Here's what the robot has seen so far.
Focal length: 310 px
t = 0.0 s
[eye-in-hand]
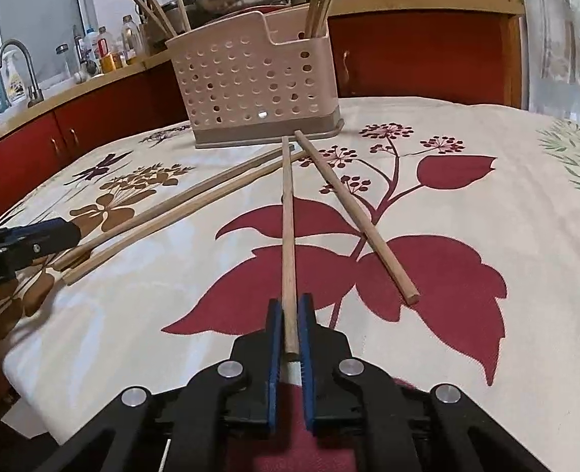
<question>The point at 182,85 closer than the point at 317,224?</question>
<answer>No</answer>
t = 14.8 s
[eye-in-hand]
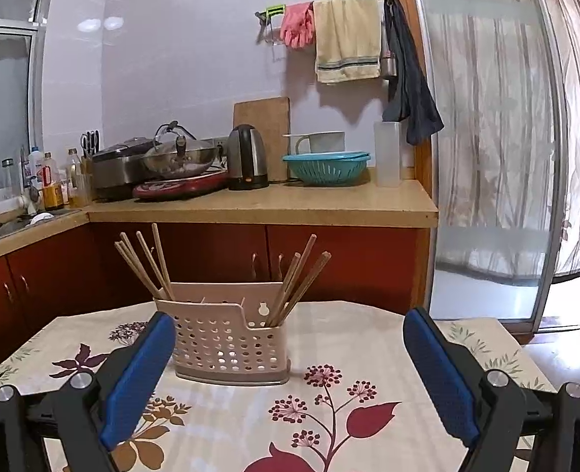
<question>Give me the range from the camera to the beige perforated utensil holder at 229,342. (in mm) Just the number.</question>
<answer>401</answer>
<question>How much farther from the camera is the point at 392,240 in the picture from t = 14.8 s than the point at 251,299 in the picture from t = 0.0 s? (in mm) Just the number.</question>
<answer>529</answer>
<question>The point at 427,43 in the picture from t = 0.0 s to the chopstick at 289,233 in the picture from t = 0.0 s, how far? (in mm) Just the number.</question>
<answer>526</answer>
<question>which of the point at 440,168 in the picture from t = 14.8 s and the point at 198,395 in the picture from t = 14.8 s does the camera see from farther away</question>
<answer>point at 440,168 in the picture from t = 14.8 s</answer>
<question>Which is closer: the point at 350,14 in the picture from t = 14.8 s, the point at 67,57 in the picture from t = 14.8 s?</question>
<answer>point at 350,14 in the picture from t = 14.8 s</answer>
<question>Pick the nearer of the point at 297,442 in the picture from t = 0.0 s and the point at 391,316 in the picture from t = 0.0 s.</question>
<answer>point at 297,442 in the picture from t = 0.0 s</answer>
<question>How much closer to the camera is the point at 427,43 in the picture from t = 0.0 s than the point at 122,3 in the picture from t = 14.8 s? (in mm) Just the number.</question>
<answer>813</answer>
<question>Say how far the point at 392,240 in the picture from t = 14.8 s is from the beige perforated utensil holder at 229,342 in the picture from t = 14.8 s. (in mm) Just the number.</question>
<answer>432</answer>
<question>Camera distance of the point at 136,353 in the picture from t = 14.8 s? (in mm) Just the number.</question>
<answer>85</answer>
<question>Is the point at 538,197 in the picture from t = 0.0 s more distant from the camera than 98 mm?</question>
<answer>Yes</answer>
